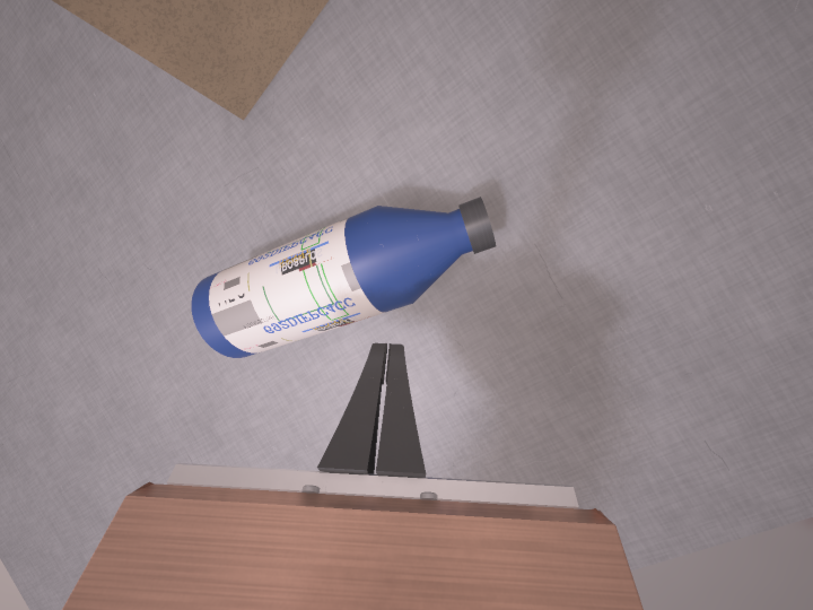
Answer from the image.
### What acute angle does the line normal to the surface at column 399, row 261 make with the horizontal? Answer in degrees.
60 deg

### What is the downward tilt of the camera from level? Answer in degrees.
75 deg

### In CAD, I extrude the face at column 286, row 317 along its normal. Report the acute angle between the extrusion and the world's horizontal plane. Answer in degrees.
60 deg

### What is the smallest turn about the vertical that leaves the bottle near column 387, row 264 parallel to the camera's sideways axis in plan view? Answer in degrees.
19 deg

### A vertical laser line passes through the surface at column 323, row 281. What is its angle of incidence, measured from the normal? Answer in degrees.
6 deg

